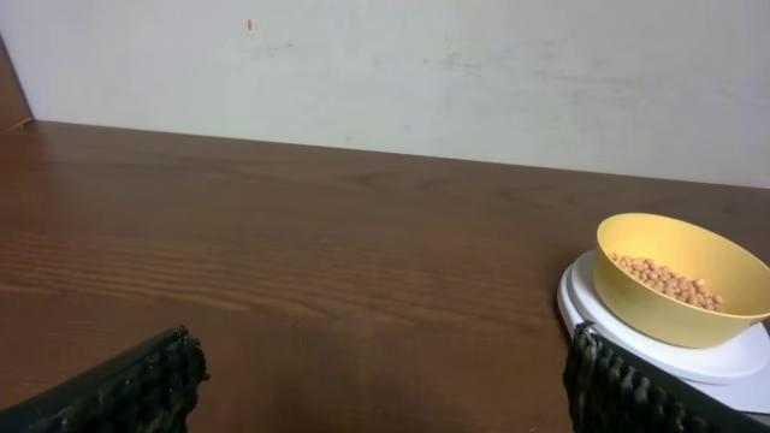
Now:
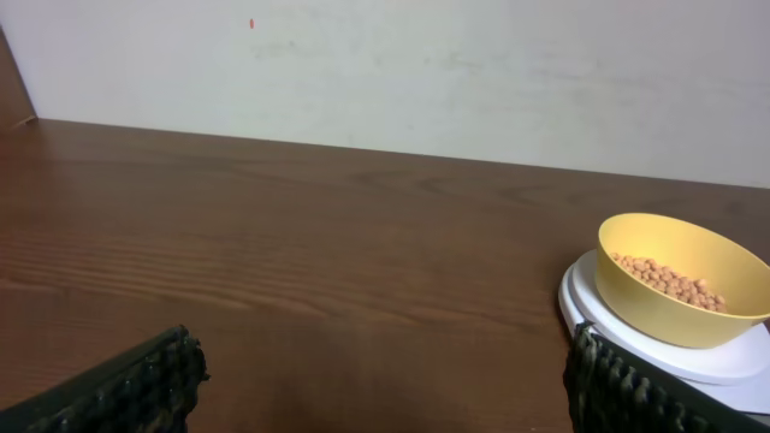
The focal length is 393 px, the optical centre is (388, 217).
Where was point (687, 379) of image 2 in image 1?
[687, 379]
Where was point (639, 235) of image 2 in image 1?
[637, 235]
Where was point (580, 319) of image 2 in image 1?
[579, 319]
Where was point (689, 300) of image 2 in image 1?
[688, 299]
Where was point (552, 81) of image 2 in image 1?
[550, 81]
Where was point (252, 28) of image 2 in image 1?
[249, 29]
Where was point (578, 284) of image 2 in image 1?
[576, 284]
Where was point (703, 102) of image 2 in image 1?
[700, 103]
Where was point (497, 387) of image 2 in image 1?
[496, 388]
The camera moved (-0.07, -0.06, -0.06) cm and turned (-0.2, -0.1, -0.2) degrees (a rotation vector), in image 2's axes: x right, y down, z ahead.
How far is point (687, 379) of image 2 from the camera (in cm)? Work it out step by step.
Match in image 1: (687, 379)
Lens distortion: small
Without the rotation = (687, 379) rotated by (0.2, 0.1, 0.2) degrees = (687, 379)
Shift in x = 687 - 687 = 0 px, too small to triangulate
Depth: about 26.3 cm
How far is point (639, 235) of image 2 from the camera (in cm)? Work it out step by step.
Match in image 1: (637, 235)
Lens distortion: small
Without the rotation = (637, 235) rotated by (0.2, 0.1, 0.2) degrees = (638, 235)
Shift in x = 638 - 639 = -1 px, too small to triangulate
Depth: about 33.5 cm
